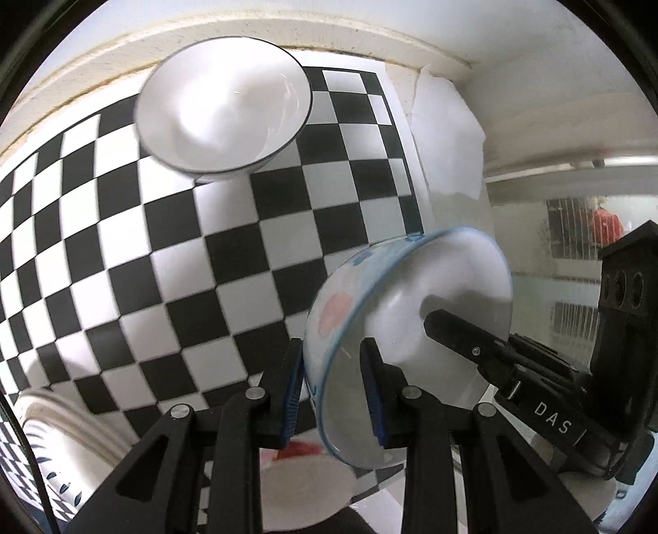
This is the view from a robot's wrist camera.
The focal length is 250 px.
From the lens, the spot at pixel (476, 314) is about 13.2cm away.
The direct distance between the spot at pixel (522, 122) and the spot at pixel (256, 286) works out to 40.9cm.
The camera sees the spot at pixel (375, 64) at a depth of 22.6cm.
